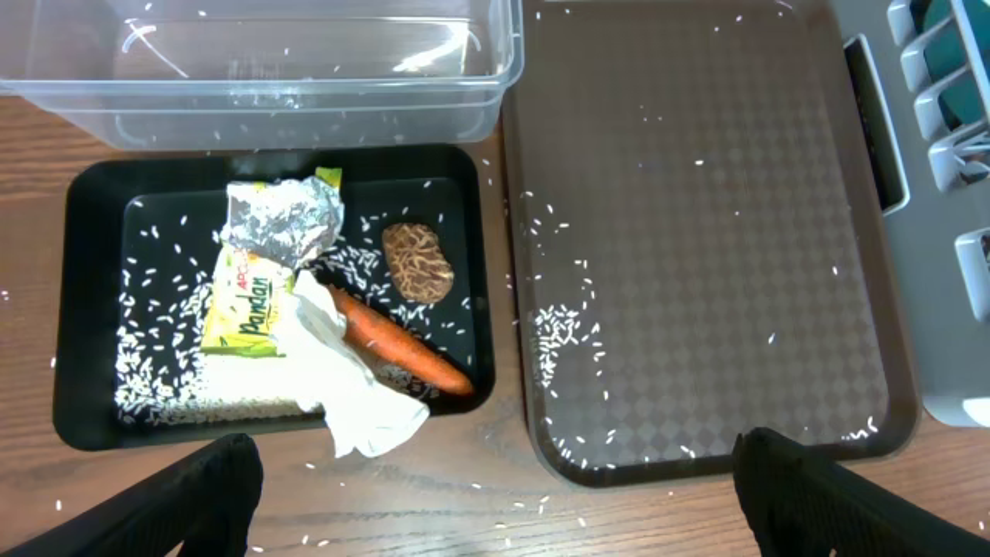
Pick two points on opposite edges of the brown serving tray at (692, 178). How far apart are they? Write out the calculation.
Physical span ~ 30.0 cm
Edge pixels: (515, 249), (880, 215)
Apparent span = sqrt((880 - 515)**2 + (249 - 215)**2) = 367 px
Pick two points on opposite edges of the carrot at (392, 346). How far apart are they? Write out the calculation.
Physical span ~ 9.8 cm
Edge pixels: (347, 318), (471, 394)
Apparent span = sqrt((471 - 347)**2 + (394 - 318)**2) = 145 px
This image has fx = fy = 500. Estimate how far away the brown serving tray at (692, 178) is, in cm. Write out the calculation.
Depth = focal length * physical span / apparent span = 500 * 30.0 / 367 = 40.9 cm
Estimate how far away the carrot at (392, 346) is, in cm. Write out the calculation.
Depth = focal length * physical span / apparent span = 500 * 9.8 / 145 = 33.8 cm
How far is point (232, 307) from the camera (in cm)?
33.5
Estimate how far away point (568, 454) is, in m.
0.36
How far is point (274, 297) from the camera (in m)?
0.35
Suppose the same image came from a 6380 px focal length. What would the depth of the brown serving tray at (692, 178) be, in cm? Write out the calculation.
Depth = focal length * physical span / apparent span = 6380 * 30.0 / 367 = 521.5 cm
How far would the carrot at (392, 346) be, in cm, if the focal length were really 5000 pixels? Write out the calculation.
Depth = focal length * physical span / apparent span = 5000 * 9.8 / 145 = 337.9 cm
